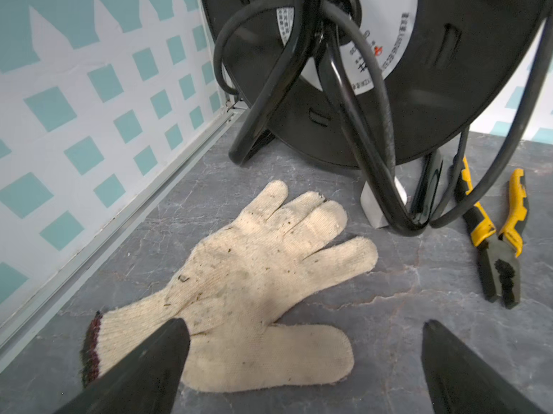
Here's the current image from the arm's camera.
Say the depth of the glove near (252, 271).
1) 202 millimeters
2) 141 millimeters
1) 202 millimeters
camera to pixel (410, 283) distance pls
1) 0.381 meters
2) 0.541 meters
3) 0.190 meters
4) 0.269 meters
3) 0.190 meters
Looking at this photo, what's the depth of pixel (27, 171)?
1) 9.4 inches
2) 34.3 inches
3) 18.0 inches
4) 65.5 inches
1) 9.4 inches
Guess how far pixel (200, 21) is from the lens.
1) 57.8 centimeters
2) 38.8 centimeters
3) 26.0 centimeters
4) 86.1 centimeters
2) 38.8 centimeters
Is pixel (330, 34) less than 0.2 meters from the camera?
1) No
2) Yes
2) Yes
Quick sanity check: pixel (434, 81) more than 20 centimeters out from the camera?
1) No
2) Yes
1) No
